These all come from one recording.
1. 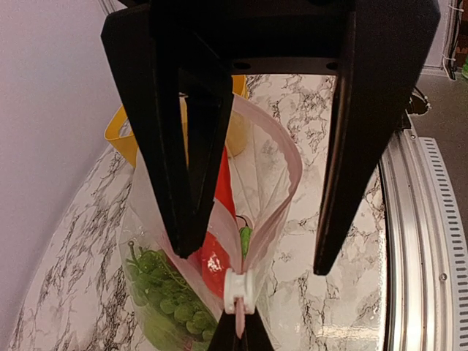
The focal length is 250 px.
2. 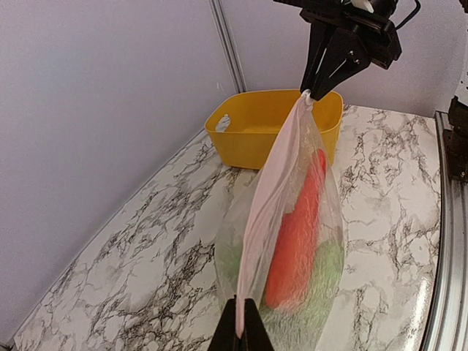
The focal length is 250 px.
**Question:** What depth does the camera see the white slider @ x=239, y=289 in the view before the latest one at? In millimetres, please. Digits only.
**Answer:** 78

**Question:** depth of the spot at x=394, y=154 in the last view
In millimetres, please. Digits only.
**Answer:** 506

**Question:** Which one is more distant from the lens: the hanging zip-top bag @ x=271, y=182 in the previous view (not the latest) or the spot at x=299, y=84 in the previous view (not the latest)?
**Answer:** spot at x=299, y=84 in the previous view (not the latest)

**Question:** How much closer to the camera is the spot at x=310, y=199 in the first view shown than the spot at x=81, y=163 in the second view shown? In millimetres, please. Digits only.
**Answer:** 139

